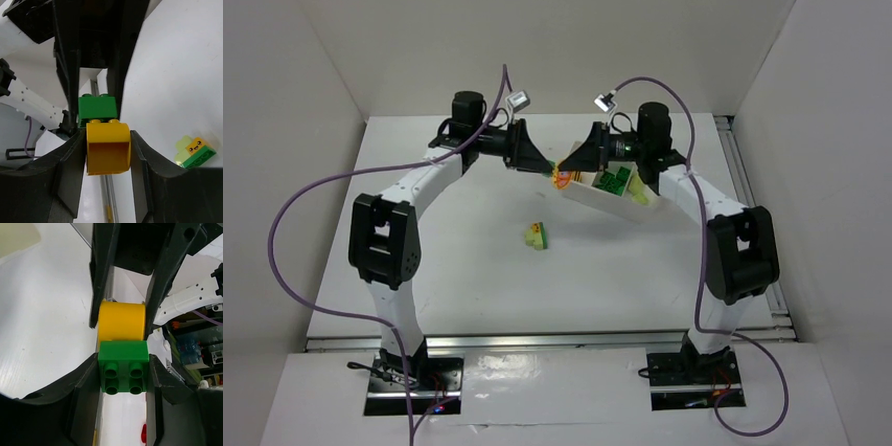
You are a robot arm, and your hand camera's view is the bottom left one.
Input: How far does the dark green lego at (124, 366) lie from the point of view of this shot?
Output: 5 inches
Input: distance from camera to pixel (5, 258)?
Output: 11 inches
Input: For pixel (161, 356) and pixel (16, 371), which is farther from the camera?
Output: pixel (161, 356)
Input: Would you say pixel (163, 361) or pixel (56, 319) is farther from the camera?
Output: pixel (163, 361)
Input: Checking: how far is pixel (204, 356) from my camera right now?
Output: 184 inches
